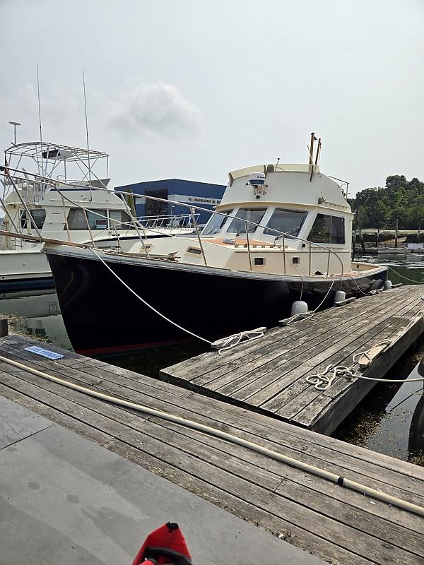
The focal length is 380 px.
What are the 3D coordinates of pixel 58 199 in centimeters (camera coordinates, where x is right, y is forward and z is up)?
(-624, 1539, 337)

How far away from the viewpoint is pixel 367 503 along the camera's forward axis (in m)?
2.01

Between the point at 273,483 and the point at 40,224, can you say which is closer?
the point at 273,483

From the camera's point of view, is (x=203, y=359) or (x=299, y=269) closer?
(x=203, y=359)

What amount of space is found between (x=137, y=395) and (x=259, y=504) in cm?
160

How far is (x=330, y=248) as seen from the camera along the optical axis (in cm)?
820

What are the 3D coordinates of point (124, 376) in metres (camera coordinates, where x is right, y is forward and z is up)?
(-0.87, 3.76, -0.93)

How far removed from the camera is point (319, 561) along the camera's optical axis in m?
1.64

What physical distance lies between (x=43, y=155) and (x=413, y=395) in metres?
15.5

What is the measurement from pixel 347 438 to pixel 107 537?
3091 millimetres

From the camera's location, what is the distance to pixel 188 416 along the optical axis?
9.60 ft

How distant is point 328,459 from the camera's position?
2.42 meters

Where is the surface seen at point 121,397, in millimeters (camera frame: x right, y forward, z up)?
(-770, 3238, -981)

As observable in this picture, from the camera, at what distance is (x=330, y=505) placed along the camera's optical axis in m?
1.99

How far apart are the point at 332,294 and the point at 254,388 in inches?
204

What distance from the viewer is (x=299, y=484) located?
215 cm

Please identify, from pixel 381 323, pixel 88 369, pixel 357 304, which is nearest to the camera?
pixel 88 369

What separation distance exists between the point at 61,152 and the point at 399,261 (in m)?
24.9

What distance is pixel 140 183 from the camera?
3944 centimetres

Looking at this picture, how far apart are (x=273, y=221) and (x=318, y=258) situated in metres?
1.23

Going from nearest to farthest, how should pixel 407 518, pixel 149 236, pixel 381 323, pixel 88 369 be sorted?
pixel 407 518, pixel 88 369, pixel 381 323, pixel 149 236

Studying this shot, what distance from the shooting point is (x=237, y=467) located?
2299 mm

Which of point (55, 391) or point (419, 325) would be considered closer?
point (55, 391)
